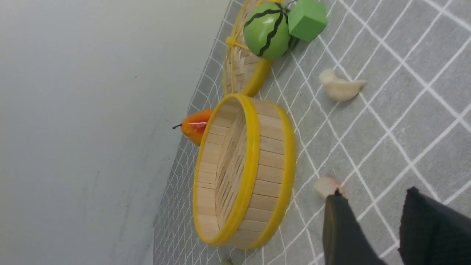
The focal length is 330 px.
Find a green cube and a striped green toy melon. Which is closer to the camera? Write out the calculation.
Green cube: at (306, 16), depth ≈ 40.1 cm
Striped green toy melon: at (269, 39), depth ≈ 44.4 cm
Depths: 40.1 < 44.4
Closer to the camera: green cube
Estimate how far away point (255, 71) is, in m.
0.550
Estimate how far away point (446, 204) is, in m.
0.230
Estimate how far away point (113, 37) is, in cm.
76.7
